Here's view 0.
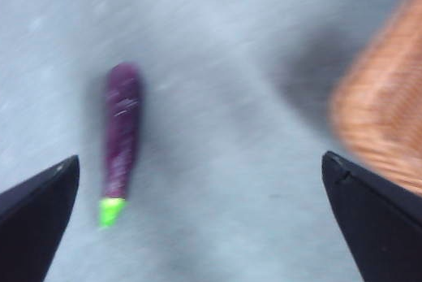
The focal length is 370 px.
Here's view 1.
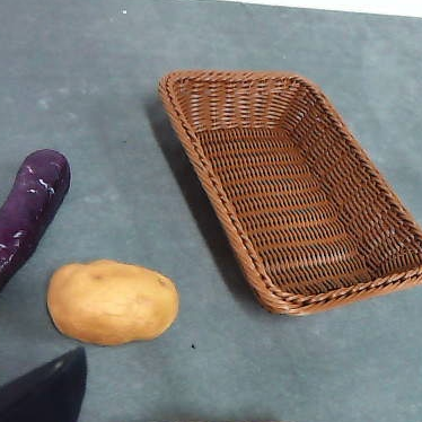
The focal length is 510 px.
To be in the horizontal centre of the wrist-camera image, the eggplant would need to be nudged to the right.
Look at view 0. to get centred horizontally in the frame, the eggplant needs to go right.
